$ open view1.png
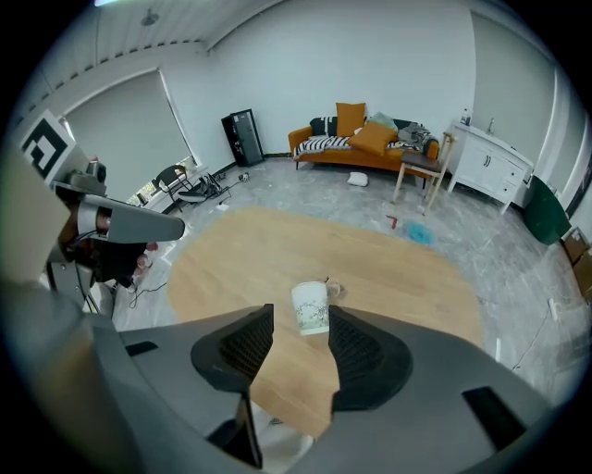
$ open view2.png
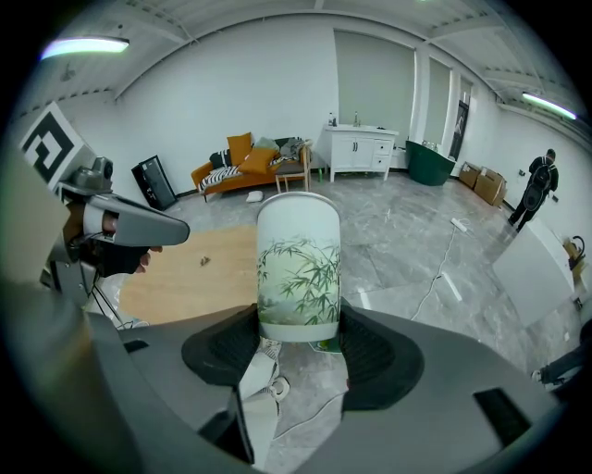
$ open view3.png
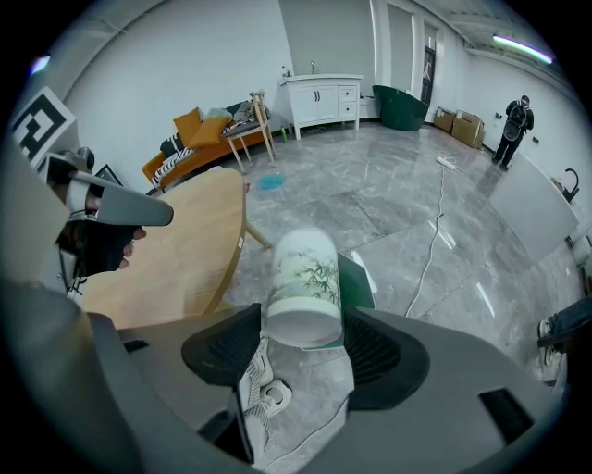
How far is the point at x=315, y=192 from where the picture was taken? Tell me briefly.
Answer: Roughly 36.0 in.
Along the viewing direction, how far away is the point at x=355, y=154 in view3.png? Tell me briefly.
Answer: Looks like 46.6 in.
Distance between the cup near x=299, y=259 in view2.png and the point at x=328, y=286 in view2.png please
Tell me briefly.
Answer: Just about 0.9 in.
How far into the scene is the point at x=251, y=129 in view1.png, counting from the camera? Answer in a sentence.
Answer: I'd estimate 82.0 in.
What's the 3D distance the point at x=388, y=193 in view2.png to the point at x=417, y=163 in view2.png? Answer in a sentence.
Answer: I'd say 39.6 in.
